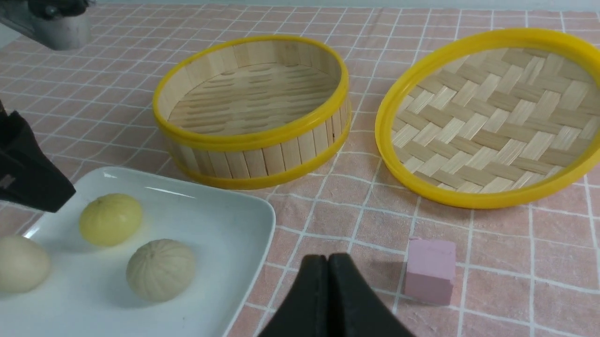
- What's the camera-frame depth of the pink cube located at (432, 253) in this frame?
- Around 32.0 centimetres.
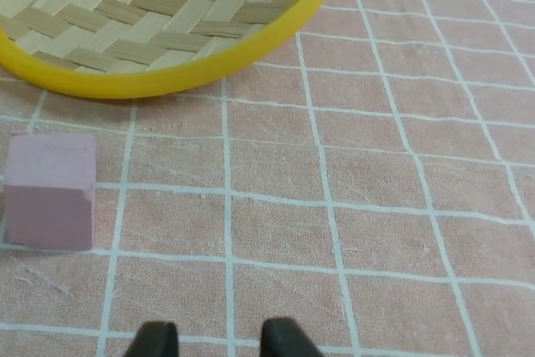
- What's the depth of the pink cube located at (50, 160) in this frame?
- Around 27.0 centimetres.
